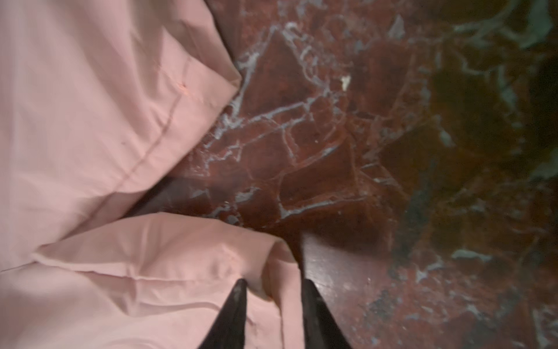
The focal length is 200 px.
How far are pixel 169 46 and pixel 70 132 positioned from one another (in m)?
0.08

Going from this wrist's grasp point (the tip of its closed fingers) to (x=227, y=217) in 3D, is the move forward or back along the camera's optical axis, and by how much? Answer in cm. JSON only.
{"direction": "forward", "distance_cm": 3.8}

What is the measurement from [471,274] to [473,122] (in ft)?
0.22

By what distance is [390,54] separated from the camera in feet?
0.30

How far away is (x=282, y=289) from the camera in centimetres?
10.8

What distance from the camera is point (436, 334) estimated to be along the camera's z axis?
0.339 ft

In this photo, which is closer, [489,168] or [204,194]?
[489,168]

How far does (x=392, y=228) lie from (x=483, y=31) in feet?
0.29

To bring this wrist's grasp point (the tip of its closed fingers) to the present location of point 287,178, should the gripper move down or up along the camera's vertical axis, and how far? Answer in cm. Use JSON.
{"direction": "up", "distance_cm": 4.9}

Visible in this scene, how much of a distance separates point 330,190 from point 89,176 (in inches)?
6.02

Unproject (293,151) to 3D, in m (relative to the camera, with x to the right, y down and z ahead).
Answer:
(0.012, -0.013, 0.113)

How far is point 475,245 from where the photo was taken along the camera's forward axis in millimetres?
93

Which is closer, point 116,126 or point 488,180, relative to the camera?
point 488,180

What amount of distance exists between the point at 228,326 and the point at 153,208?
0.377 ft

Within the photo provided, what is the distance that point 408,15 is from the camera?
8.9 centimetres

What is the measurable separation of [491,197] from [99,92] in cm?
20.8

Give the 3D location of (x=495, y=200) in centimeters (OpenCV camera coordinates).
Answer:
(10.1, 1.0, 8.8)

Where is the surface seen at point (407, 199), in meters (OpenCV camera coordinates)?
(0.068, 0.011, 0.099)

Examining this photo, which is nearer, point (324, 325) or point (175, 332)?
point (324, 325)

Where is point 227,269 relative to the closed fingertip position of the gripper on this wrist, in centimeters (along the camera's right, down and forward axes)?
(-2.5, 0.0, 1.9)

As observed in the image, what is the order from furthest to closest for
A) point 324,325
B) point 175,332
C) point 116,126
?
point 175,332
point 116,126
point 324,325

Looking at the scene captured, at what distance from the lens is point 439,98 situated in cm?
8.9

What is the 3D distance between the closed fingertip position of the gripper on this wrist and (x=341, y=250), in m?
0.04

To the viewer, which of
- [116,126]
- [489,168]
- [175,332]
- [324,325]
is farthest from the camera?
[175,332]

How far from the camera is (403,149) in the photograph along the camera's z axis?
0.10 meters

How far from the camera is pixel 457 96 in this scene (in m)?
0.09

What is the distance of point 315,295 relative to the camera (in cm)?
8.0
